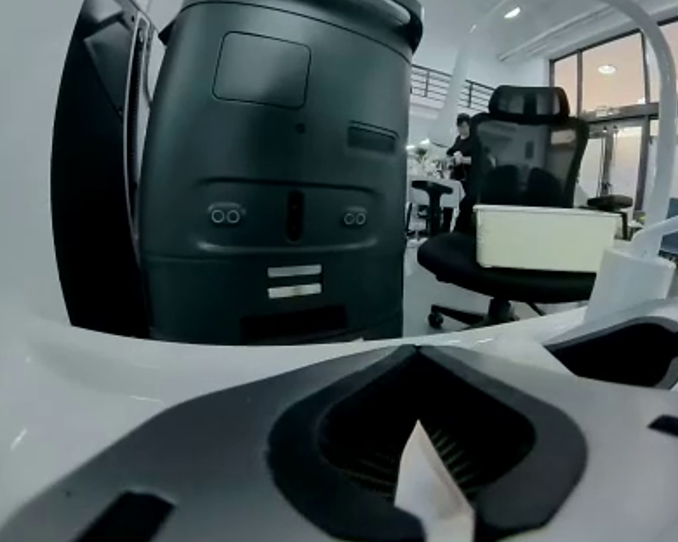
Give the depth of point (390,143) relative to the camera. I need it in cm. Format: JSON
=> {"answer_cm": 48.6}
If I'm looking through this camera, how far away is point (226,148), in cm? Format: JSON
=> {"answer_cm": 39.7}
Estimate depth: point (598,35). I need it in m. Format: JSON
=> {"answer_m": 2.081}
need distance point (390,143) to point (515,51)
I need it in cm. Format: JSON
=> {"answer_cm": 702.2}
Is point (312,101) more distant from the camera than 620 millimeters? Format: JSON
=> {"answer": false}
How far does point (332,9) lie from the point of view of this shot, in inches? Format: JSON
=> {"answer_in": 13.7}
